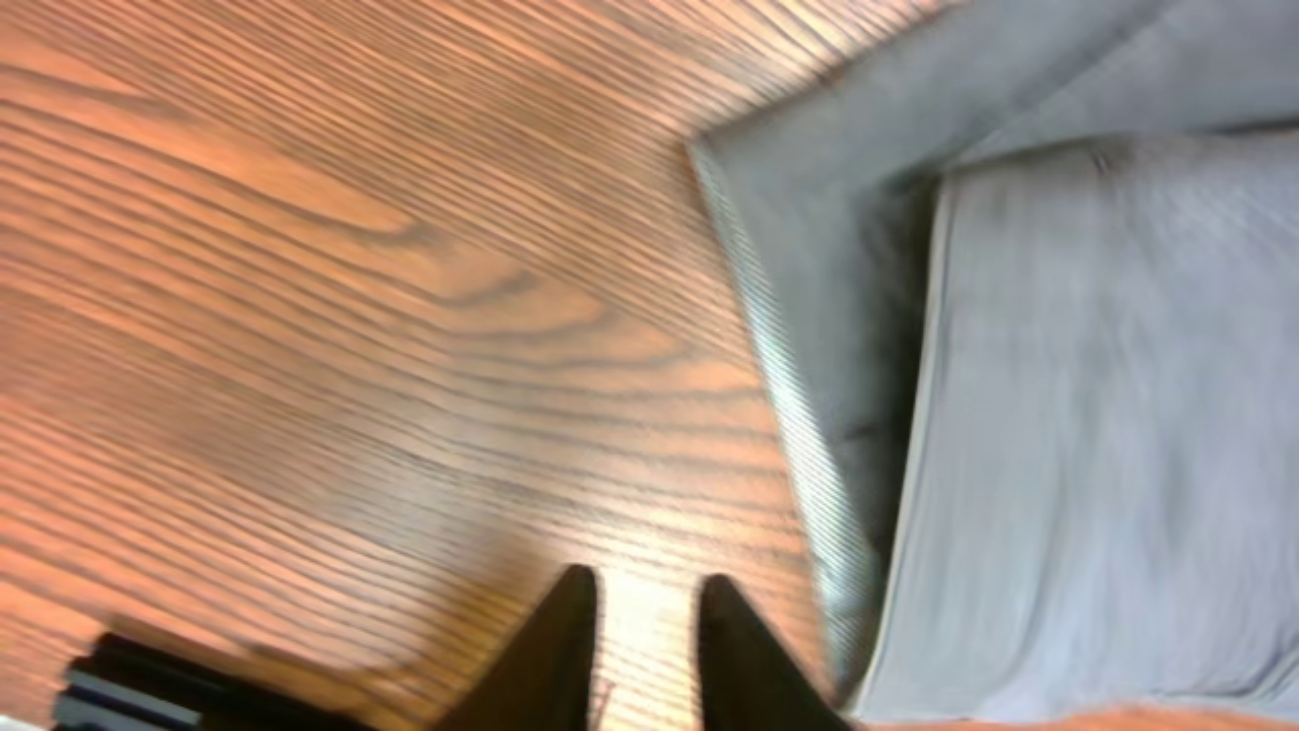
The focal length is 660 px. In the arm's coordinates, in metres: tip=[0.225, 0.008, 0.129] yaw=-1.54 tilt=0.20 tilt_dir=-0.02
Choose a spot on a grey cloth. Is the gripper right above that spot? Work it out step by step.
Grey cloth: pixel (1026, 74)
Spot straight below the gripper: (646, 360)
Error right in the image ≈ 0.120 m
Error up in the image ≈ 0.095 m
Image right, in the arm's axes = (cos(yaw), sin(yaw)) = (cos(-1.54), sin(-1.54)) = (0.031, -1.000)
Image up, in the arm's axes = (-sin(yaw), cos(yaw)) = (1.000, 0.031)
Move = error right * image right + error up * image up = 0.120 * (0.031, -1.000) + 0.095 * (1.000, 0.031) = (0.099, -0.117) m
Target = tip + move = (0.225, 0.008) + (0.099, -0.117) = (0.324, -0.109) m
Length of the move = sqrt(0.099^2 + (-0.117)^2) = 0.153 m
Lined up (within 0.02 m)? 0.153 >= 0.02, so no
